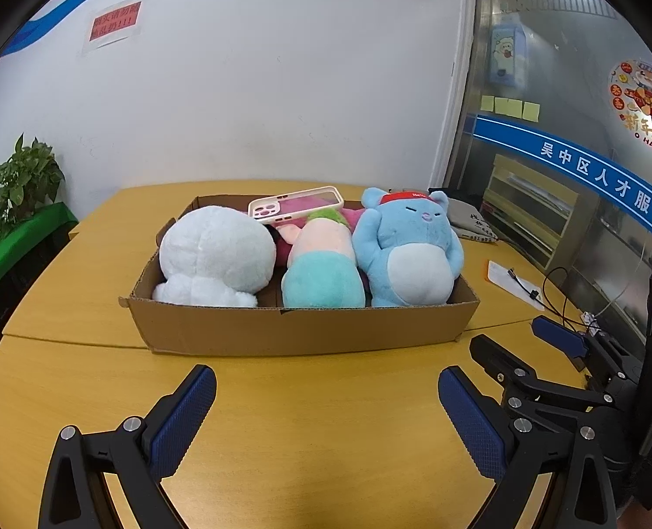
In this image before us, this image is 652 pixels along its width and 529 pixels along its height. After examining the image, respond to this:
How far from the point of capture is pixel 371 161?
3.340ft

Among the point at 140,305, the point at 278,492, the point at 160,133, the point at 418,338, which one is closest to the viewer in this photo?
the point at 278,492

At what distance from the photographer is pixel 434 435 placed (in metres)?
0.238

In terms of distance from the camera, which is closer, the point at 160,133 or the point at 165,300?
the point at 165,300

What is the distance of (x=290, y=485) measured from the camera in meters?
0.180

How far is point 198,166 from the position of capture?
877 millimetres

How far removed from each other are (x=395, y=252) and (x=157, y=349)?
0.325 metres

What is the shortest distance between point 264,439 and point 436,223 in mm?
331

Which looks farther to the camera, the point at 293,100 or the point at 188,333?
the point at 293,100

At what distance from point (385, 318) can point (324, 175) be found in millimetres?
828

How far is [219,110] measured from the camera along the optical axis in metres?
0.784

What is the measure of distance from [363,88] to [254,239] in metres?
0.848

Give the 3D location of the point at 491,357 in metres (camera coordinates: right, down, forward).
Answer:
(0.100, 0.054, 0.132)

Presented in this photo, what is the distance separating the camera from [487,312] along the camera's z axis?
44.9 cm

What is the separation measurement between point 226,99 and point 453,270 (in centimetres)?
89.6

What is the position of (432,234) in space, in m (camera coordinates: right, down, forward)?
(0.138, -0.041, 0.331)

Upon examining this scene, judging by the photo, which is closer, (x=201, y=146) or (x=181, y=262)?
(x=181, y=262)

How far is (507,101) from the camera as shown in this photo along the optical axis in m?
0.738

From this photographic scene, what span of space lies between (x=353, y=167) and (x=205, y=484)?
1060 mm

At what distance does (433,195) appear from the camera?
388mm

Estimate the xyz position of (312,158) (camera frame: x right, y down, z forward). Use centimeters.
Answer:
(-5.3, -40.7, 96.6)

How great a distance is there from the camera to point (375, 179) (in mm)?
1066

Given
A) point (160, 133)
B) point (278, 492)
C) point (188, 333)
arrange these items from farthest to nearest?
point (160, 133) → point (188, 333) → point (278, 492)
